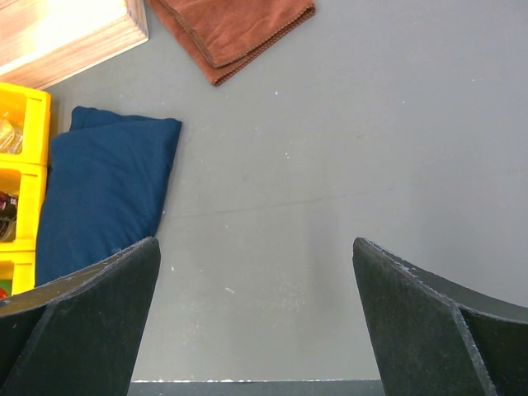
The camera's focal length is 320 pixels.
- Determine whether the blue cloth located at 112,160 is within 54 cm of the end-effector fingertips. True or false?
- True
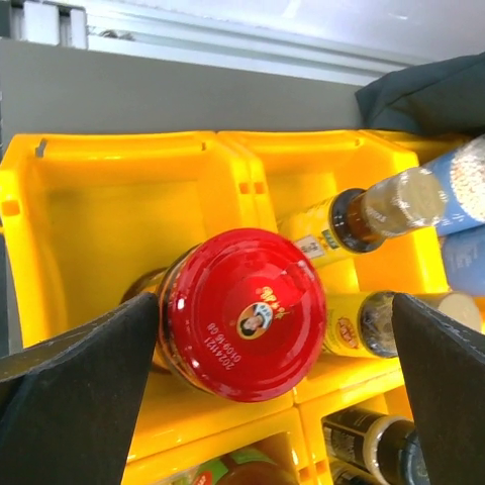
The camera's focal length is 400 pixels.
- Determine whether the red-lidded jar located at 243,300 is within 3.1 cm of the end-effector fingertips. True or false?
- True
